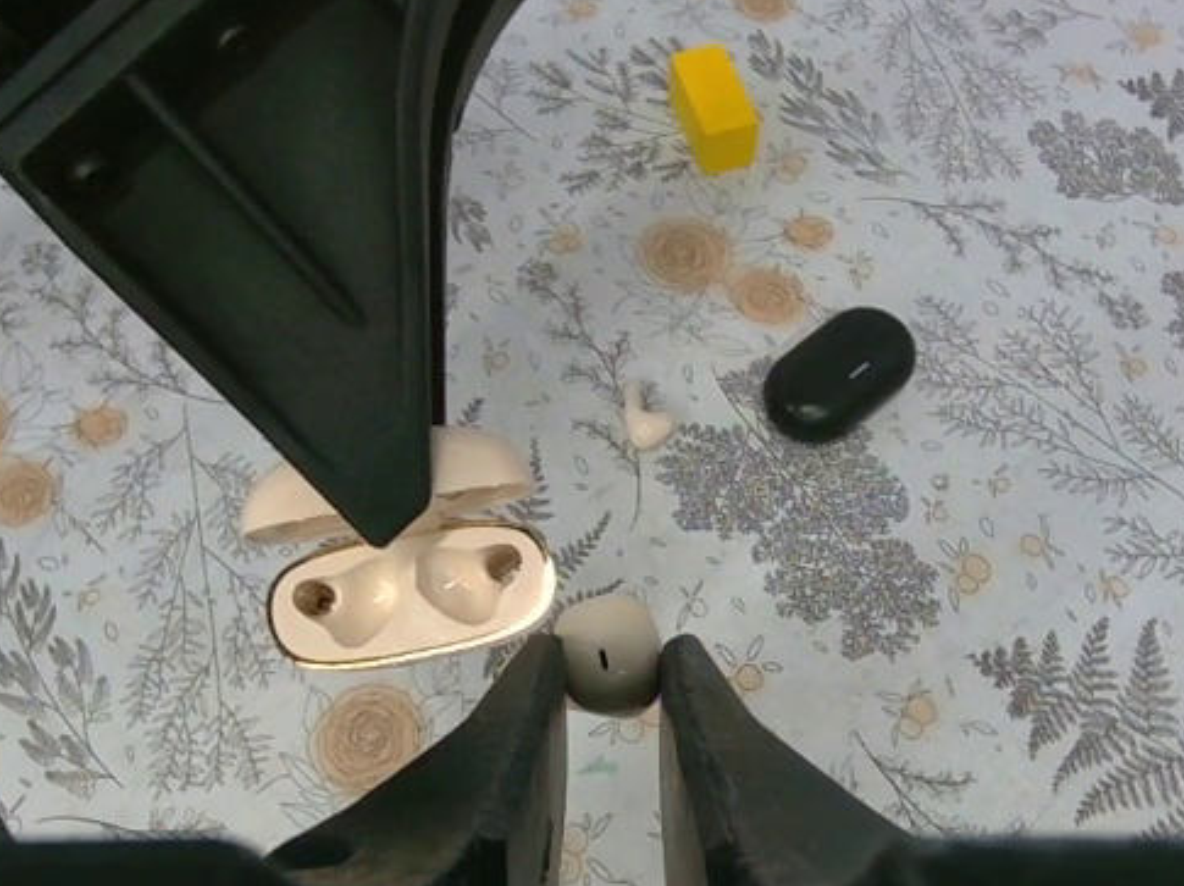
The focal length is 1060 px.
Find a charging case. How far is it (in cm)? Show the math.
Location: (423, 596)
Edges: (275, 583), (517, 523)
Size in pixels = √((517 - 275)² + (583 - 523)²) = 249 px
Actual size ≈ 4.6 cm
Depth = focal length · actual size / size in pixels = 1060 · 4.6 / 249 = 19.6 cm
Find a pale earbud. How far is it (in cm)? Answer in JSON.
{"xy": [648, 425], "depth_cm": 40.5}
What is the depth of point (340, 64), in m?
0.165
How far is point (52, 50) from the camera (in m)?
0.149
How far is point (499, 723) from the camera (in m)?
0.107
